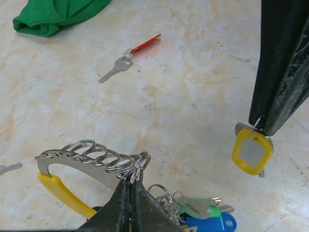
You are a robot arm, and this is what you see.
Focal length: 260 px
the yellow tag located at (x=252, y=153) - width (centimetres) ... 2.1
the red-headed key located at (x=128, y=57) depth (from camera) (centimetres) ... 35.3
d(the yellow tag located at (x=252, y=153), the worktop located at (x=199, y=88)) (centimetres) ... 17.1
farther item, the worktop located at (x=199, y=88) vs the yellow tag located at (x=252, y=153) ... worktop
